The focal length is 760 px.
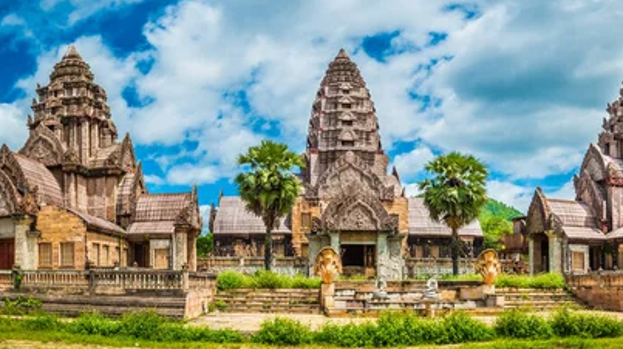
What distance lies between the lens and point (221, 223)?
192 feet

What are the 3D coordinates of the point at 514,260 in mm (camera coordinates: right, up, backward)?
(14770, -6262, -54236)

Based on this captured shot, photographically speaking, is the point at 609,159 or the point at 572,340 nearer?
the point at 572,340

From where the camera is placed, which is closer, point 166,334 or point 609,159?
point 166,334

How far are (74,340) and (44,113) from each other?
98.1 feet

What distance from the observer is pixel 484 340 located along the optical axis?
816 inches

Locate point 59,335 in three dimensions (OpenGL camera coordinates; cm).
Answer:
(-689, -444, -2120)

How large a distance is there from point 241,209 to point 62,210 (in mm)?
20436

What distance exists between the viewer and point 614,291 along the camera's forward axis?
32296 millimetres

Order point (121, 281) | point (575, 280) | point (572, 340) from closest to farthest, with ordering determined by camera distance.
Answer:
point (572, 340) → point (121, 281) → point (575, 280)

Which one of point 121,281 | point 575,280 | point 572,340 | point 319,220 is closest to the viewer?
point 572,340

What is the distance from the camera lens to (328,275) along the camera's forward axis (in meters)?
30.5

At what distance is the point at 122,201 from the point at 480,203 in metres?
21.5

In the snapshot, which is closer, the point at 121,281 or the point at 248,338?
the point at 248,338

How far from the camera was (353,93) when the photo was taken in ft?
219

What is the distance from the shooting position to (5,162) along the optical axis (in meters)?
41.2

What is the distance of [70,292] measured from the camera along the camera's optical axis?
29.5 metres

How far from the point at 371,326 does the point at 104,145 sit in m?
31.8

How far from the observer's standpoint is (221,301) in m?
30.9

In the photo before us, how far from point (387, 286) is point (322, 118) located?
102ft

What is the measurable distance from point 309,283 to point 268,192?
368 inches

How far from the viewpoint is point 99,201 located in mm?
45737

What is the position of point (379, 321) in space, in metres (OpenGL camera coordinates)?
(1.92, -4.16, -21.15)
